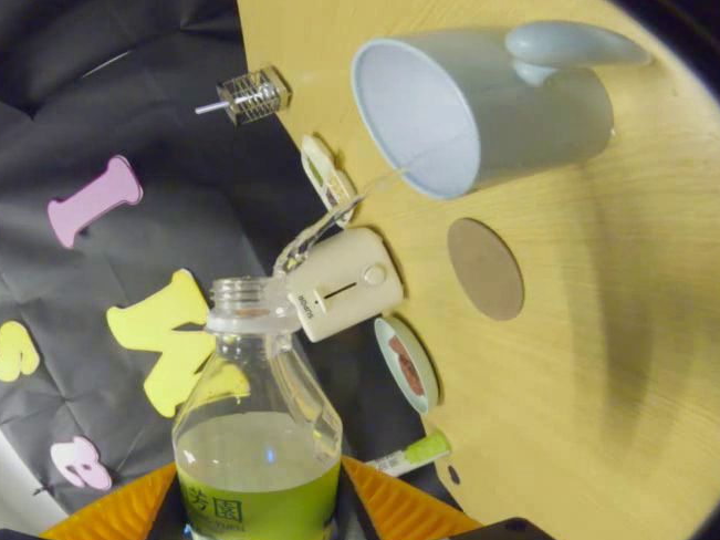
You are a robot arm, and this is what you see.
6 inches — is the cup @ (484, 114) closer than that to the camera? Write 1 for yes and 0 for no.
1
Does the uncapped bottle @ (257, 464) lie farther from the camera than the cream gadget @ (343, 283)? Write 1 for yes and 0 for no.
0
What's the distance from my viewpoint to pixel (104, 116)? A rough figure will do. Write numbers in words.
twenty-seven inches
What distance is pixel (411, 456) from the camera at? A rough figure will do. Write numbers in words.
twenty-three inches
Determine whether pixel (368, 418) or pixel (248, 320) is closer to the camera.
pixel (248, 320)
